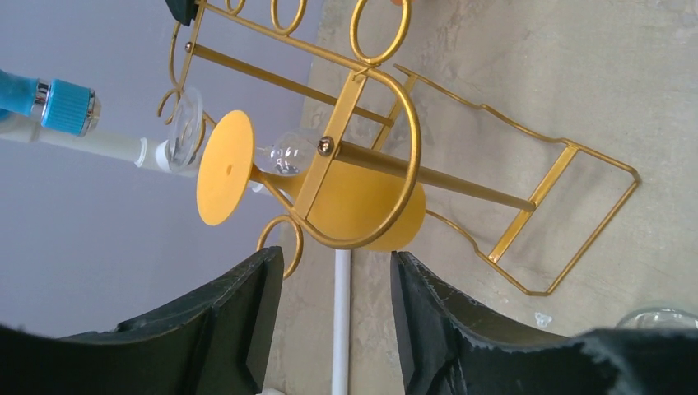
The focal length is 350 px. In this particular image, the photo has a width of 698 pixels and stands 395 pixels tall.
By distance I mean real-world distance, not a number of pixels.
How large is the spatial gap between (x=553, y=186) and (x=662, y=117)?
0.372 ft

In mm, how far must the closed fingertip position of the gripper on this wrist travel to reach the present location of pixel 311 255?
532

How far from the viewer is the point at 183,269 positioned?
0.63 meters

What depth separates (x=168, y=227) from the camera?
1.986 ft

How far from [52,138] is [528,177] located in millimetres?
496

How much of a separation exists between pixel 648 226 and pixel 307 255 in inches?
20.13

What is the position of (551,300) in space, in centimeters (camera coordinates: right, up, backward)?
(21.4, -10.9, -38.2)

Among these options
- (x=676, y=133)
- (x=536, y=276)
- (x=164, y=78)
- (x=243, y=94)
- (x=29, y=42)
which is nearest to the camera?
(x=676, y=133)

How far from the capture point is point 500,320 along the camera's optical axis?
0.251 ft

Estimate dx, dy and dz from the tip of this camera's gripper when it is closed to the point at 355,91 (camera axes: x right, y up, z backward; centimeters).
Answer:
(0.9, 7.2, -0.8)

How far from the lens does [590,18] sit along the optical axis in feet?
1.29

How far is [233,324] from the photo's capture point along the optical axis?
0.09 m

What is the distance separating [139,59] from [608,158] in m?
0.65

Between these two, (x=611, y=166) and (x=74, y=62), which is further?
(x=74, y=62)

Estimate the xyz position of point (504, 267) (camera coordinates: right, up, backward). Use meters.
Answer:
(0.179, -0.080, -0.422)

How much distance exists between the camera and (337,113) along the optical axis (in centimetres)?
16.5

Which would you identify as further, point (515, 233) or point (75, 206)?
point (75, 206)

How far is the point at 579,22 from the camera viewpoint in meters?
0.40

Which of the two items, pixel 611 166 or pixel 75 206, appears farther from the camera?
pixel 75 206

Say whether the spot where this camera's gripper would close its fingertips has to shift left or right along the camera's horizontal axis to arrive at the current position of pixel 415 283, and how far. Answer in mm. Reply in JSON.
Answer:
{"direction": "right", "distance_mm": 26}

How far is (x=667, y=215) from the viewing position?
0.33 metres

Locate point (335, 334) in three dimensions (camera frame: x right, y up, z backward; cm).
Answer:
(-3.1, -21.5, -56.7)

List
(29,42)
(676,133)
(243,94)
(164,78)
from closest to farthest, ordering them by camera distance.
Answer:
1. (676,133)
2. (29,42)
3. (164,78)
4. (243,94)

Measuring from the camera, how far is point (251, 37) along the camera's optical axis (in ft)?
2.17

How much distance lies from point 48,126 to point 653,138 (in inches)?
20.47

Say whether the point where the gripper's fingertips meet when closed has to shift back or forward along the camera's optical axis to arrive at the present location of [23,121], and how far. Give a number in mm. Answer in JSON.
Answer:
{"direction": "forward", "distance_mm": 147}

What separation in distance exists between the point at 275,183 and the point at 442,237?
0.33 m
